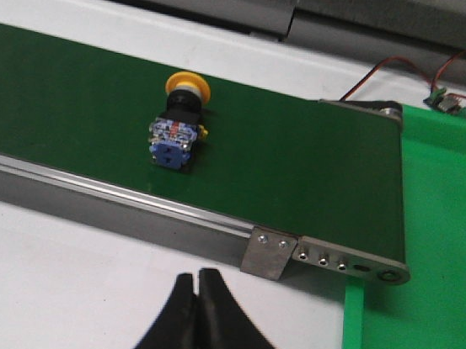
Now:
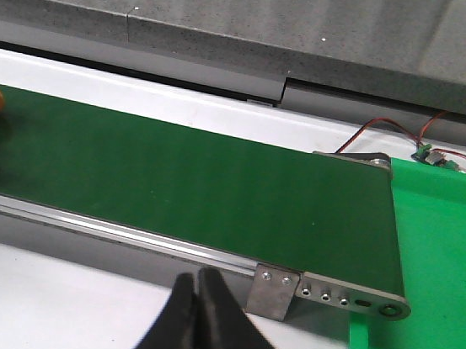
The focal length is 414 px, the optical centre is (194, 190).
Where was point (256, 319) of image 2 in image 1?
[251, 277]
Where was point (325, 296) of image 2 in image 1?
[323, 261]
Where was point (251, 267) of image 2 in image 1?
[247, 230]
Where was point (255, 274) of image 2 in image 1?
[251, 237]
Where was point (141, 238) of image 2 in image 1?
[132, 197]
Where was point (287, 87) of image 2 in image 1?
[295, 19]
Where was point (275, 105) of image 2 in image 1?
[280, 40]
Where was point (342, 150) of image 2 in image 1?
[350, 95]
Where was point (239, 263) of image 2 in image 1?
[235, 225]
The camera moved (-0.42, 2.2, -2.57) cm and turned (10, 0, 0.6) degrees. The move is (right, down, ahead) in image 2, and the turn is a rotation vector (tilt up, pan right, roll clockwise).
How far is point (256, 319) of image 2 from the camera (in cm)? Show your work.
In image 1: (251, 277)
Lens distortion: small
With the camera's turn undone = (251, 277) rotated by (-10, 0, -0.6) degrees = (255, 356)
Disparity in y = 356 − 319 = 37 px
Pixels from centre = 356 − 190 = 166 px
Depth = (focal length × move down − pixels from centre × move ahead) ÷ disparity = (414 × 2.2 − 166 × (-2.57)) ÷ 37 = (910.8 − (-426.62)) ÷ 37 = 1337.42 ÷ 37 = 36.1 cm
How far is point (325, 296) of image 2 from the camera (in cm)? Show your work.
In image 1: (323, 261)
Lens distortion: small
With the camera's turn undone = (323, 261) rotated by (-10, 0, -0.6) degrees = (330, 337)
Disparity in y = 337 − 296 = 41 px
Pixels from centre = 337 − 190 = 147 px
Depth = (focal length × move down − pixels from centre × move ahead) ÷ disparity = (414 × 2.2 − 147 × (-2.57)) ÷ 41 = (910.8 − (-377.79)) ÷ 41 = 1288.59 ÷ 41 = 31.4 cm
